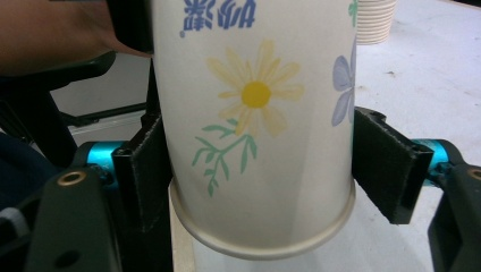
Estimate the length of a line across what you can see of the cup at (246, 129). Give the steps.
Real size ≈ 6.3 cm
Edges: (165, 129), (353, 129)
Size in pixels = 353 − 165 = 188 px
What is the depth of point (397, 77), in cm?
28.5
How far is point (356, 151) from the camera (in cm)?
9.8
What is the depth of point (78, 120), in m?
1.342
